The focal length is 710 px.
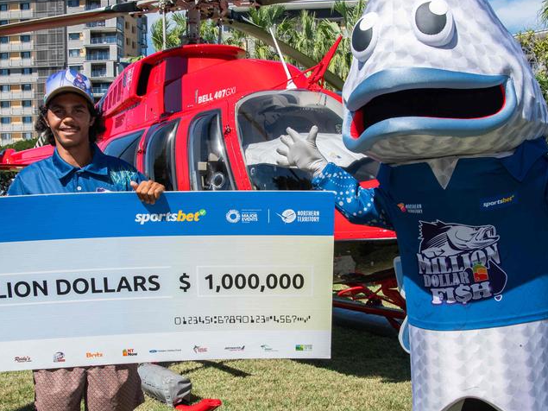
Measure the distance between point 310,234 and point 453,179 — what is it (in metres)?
0.69

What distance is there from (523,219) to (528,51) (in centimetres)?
2845

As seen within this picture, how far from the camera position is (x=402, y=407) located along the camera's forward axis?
4.97 meters

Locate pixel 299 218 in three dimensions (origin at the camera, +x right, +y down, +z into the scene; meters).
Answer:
(0.12, 0.06, 3.25)

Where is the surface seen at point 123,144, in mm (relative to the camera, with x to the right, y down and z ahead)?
(-1465, -592, 6934)

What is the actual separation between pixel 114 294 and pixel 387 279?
136 inches

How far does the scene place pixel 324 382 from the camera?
223 inches

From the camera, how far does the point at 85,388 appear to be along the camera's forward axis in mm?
3060

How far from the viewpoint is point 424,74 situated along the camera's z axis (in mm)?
2692

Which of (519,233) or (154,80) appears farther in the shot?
(154,80)

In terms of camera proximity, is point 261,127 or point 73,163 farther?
point 261,127

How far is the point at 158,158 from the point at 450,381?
3773 millimetres

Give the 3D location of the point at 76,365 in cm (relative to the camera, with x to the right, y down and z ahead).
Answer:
(-85, 69, 303)

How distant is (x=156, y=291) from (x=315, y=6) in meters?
78.1

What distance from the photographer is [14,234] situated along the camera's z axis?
305 cm

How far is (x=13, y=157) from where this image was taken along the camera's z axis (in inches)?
410

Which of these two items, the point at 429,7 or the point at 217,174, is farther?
the point at 217,174

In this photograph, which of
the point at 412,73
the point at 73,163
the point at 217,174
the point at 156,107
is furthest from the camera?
the point at 156,107

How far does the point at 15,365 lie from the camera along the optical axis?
3039 millimetres

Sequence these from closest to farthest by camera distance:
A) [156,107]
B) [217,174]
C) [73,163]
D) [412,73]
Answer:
[412,73] < [73,163] < [217,174] < [156,107]

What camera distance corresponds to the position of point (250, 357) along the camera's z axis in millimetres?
3231

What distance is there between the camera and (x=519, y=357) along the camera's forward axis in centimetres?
297

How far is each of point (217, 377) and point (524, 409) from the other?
3293 millimetres
